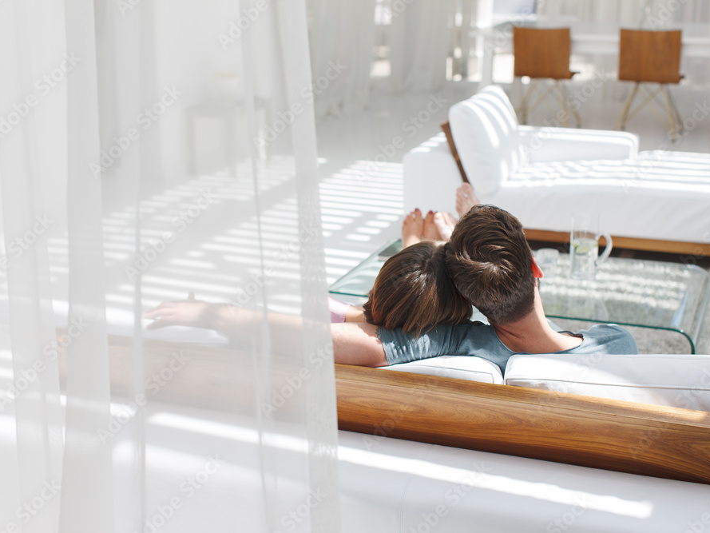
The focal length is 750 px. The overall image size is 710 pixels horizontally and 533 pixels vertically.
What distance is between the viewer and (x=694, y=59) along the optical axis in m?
8.02

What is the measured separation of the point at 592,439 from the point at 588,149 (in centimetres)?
325

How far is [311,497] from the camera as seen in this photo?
0.89m

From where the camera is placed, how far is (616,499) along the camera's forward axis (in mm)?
1193

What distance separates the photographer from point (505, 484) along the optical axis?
124cm

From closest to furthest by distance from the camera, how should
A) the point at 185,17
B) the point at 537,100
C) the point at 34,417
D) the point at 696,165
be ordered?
the point at 185,17
the point at 34,417
the point at 696,165
the point at 537,100

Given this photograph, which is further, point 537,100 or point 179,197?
point 537,100

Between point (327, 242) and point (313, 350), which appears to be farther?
point (327, 242)

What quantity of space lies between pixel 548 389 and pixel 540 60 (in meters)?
5.95

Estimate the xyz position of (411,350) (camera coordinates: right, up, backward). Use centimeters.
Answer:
(12, -18, -156)

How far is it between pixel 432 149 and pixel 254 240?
3.20 metres

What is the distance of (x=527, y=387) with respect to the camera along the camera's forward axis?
136cm

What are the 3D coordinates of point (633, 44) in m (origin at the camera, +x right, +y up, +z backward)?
(2.34, 1.86, -6.29)

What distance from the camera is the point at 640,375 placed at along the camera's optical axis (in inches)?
53.8

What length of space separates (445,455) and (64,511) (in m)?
0.66

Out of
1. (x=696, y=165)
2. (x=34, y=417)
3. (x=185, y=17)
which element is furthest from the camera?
(x=696, y=165)

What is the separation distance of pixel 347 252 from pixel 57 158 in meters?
3.10

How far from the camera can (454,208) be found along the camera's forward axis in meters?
3.81

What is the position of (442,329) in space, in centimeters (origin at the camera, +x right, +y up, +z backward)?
(19, -14, -163)

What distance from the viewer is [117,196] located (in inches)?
32.4

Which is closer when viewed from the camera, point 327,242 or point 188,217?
point 188,217

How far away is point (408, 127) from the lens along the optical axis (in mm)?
7226

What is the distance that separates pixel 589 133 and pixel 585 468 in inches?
133
